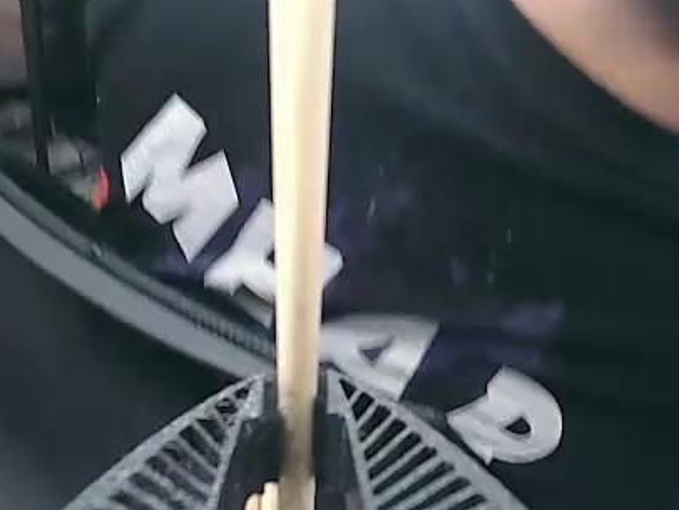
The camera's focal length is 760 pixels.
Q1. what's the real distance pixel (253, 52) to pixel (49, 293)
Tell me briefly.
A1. My estimate is 23.7 centimeters.

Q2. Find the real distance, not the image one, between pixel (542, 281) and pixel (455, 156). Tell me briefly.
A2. roughly 6.9 centimeters

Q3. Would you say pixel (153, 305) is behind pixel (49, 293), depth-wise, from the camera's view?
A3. no

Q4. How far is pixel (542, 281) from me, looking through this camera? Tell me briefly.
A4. It's about 34.2 centimeters away.

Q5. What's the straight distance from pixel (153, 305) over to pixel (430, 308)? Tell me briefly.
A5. About 13.3 centimeters apart.

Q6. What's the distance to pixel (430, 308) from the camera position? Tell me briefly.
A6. 35.5 centimeters from the camera.

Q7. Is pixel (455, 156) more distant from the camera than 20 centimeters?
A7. yes

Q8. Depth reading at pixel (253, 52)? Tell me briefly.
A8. Estimated at 35.1 centimeters.

